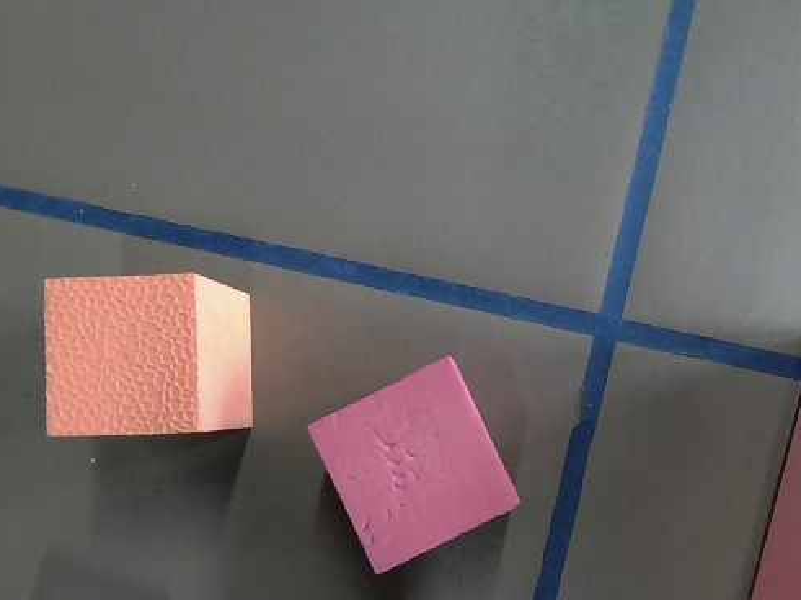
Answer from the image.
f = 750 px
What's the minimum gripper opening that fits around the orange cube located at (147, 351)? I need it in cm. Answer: 8.1 centimetres.
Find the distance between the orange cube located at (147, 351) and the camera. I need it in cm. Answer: 28.2 centimetres.
